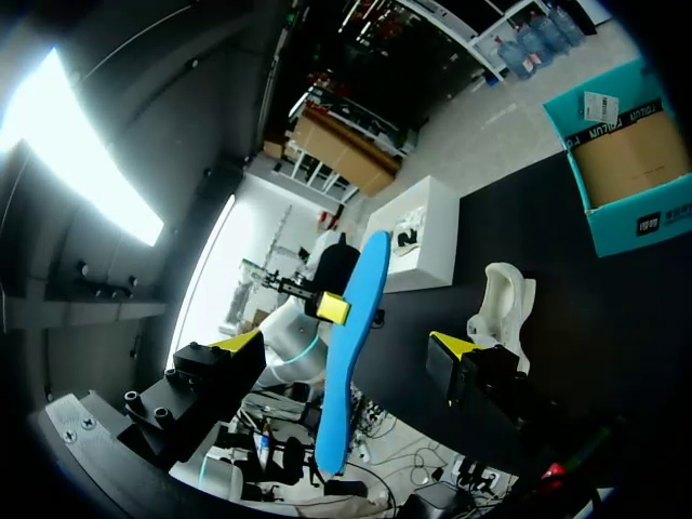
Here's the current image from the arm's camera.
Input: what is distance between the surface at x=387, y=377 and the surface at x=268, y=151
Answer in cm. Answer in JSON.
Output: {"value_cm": 530.3}
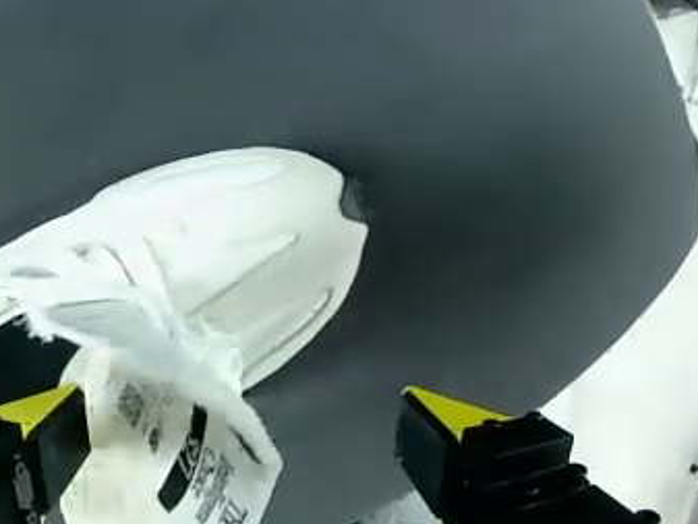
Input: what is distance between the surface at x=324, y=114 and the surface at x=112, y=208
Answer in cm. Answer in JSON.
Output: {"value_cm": 12.0}
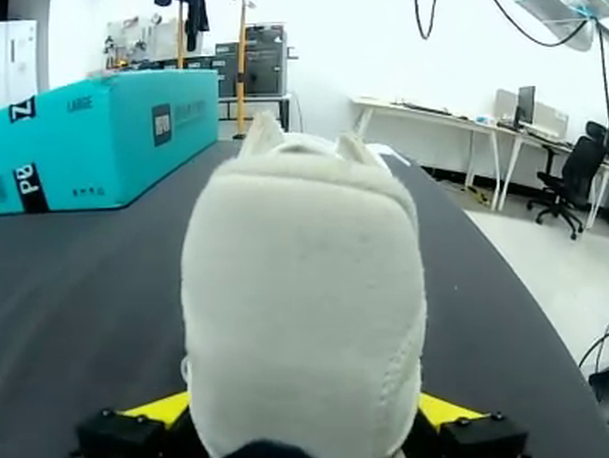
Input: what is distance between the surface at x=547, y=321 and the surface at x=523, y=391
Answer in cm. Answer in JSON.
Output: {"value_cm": 9.1}
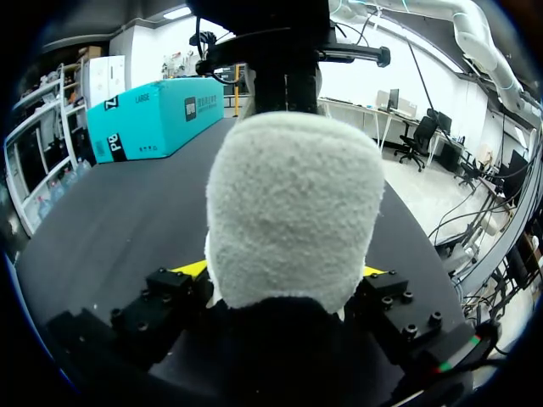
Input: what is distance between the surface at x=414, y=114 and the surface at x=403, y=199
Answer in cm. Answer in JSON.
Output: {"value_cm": 238.6}
